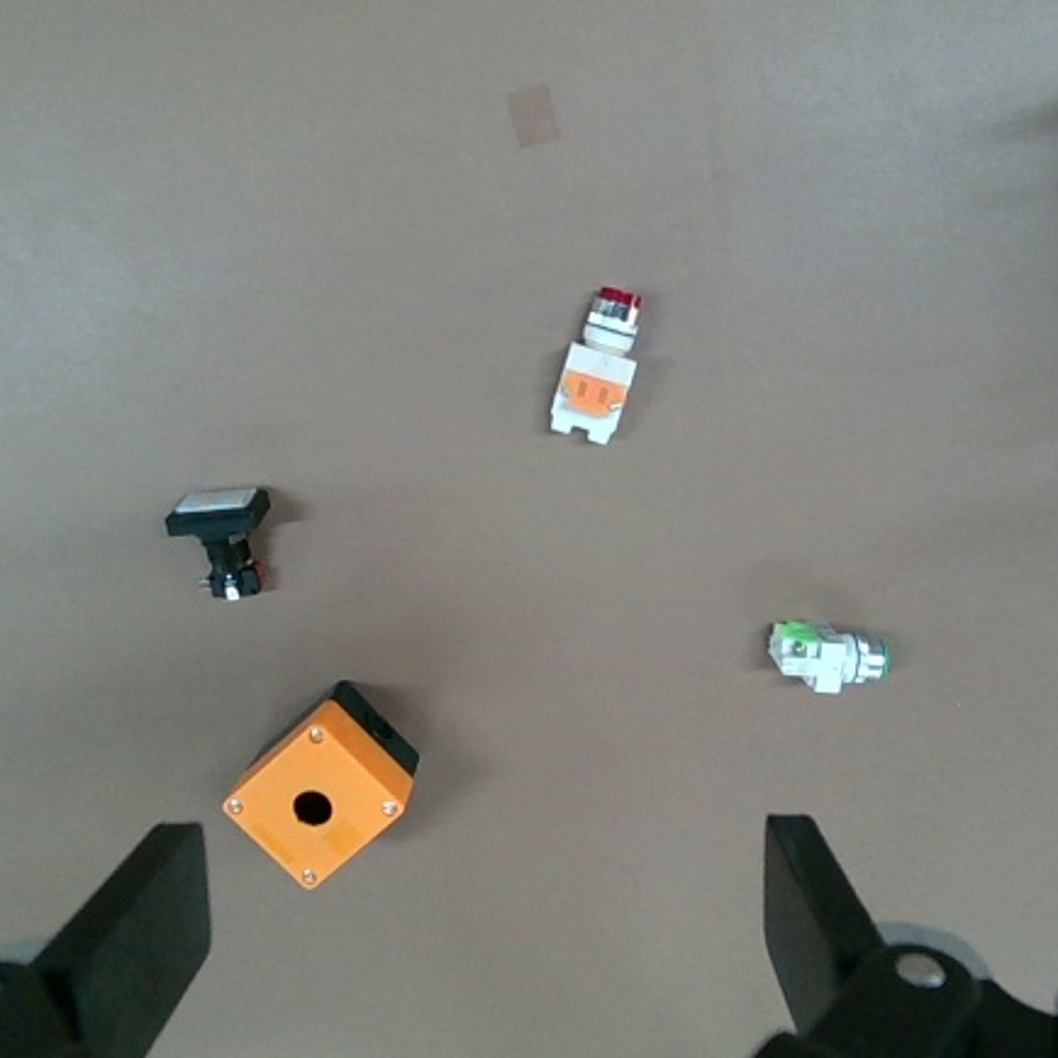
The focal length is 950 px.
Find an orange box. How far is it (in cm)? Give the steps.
Position in the image: (330, 783)
Edges: (264, 847), (390, 728)
Size in the image = √((390 - 264)² + (847 - 728)²) = 173 px
Real size ≈ 9.3 cm
Depth = focal length · real size / size in the image = 950 · 9.3 / 173 = 51.1 cm
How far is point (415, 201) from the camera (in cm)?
51.8
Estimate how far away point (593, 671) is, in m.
0.568
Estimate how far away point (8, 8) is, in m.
0.501
